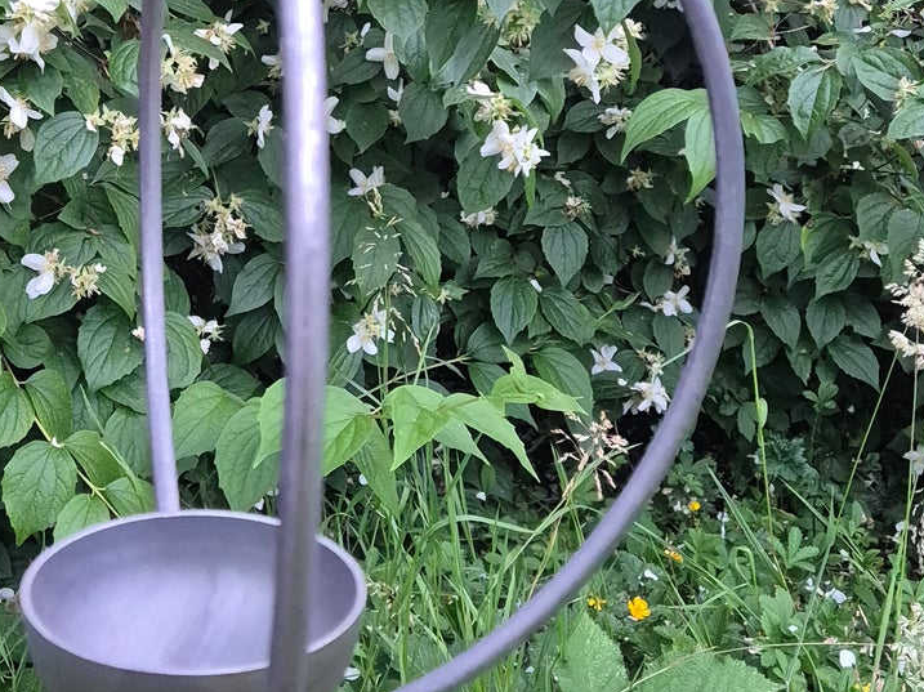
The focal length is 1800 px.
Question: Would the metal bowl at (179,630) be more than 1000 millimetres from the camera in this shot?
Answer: Nope

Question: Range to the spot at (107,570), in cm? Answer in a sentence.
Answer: The camera sees the spot at (107,570) at a depth of 69.2 centimetres.

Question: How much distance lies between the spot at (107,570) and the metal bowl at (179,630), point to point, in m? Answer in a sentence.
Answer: The Euclidean distance from the spot at (107,570) to the metal bowl at (179,630) measures 0.039 metres.

